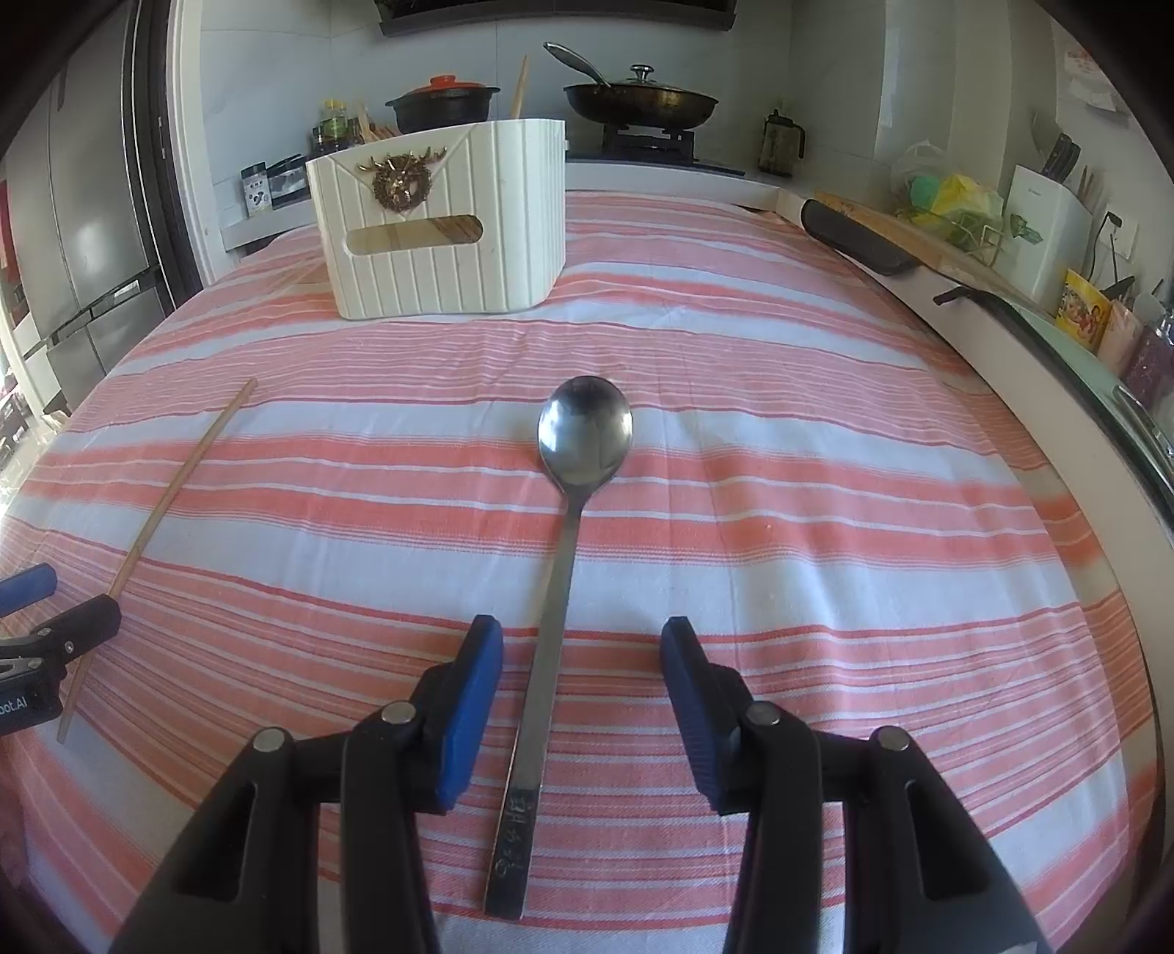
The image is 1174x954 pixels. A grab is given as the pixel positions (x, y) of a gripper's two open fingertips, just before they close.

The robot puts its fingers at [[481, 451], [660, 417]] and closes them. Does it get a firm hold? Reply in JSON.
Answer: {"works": true}

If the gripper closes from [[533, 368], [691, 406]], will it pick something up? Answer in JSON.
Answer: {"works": false, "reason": "misses"}

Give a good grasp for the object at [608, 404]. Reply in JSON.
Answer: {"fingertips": [[509, 441], [650, 444]]}

